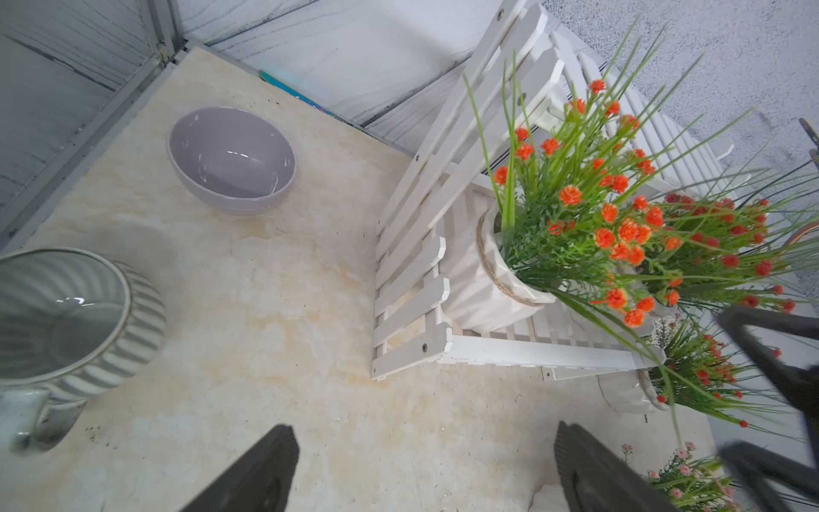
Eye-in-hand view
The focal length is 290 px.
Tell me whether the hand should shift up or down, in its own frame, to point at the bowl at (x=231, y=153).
Up
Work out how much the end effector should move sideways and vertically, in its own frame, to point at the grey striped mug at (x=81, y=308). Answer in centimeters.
Left by 27.7 centimeters / down by 4.4 centimeters
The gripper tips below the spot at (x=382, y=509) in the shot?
Nope
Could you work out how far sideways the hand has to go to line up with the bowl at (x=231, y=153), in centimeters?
Left by 22.0 centimeters
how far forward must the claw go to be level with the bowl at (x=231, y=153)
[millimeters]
296 millimeters
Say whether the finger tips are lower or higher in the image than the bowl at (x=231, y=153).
Lower
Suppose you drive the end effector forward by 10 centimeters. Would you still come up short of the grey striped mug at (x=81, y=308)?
Yep
